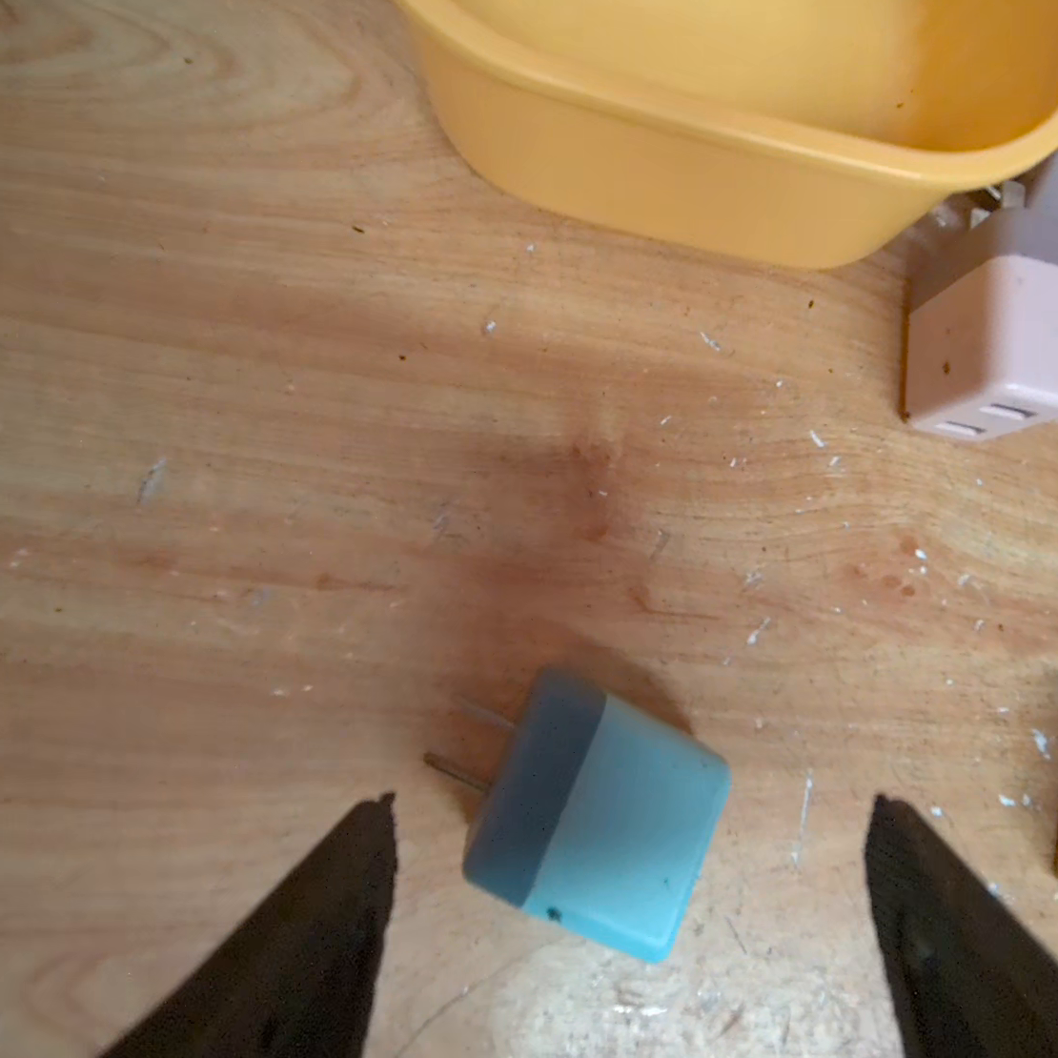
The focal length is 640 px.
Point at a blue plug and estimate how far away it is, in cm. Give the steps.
Pixel: (596, 826)
Opposite edges: (498, 773), (704, 855)
Apparent span = sqrt((704 - 498)^2 + (855 - 773)^2) = 222 px
Actual span: about 4.4 cm
Depth = focal length * actual span / apparent span = 640 * 4.4 / 222 = 12.7 cm
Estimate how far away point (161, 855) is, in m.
0.137
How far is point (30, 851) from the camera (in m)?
0.134
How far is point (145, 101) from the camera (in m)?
0.166
